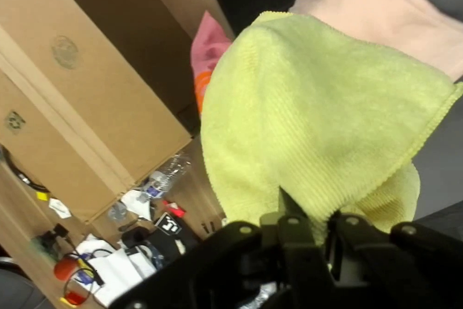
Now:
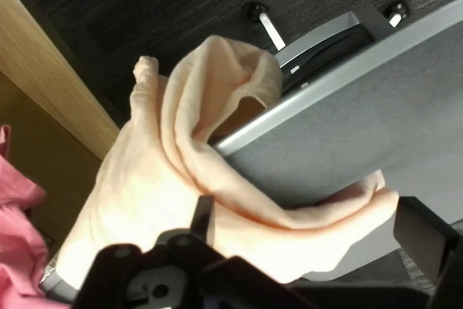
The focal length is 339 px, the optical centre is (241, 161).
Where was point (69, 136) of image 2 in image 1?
hidden
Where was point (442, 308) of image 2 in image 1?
on the gripper
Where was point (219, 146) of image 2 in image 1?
out of view
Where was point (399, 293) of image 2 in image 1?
on the gripper
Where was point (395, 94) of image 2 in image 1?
out of view
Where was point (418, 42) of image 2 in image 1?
out of view
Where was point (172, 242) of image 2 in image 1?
on the gripper
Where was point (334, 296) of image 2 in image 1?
on the gripper
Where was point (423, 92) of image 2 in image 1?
out of view
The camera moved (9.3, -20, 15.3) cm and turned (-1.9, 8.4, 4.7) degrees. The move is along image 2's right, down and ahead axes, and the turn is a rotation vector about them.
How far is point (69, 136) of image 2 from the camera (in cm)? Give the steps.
Same point in image 1: hidden, so can't triangulate
Depth by eye ≈ 59.2 cm
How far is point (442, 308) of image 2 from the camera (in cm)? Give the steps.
Same point in image 1: it moves with the camera, so can't triangulate
Depth by eye ≈ 7.6 cm
